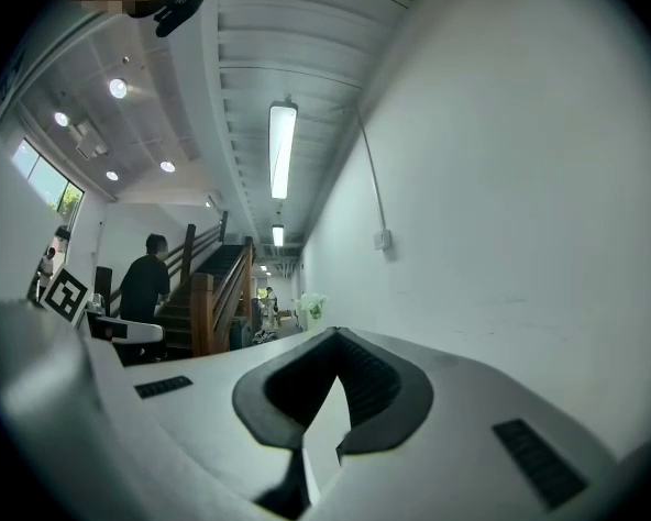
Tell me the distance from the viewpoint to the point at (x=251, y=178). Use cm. 214.6 cm
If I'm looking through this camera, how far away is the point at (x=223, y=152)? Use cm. 135.8 cm
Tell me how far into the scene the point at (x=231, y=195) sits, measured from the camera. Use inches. 85.1 in
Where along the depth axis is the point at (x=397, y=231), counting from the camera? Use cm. 71.1 cm
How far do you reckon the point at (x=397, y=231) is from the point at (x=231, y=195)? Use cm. 238.4 cm
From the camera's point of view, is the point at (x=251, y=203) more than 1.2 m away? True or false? true
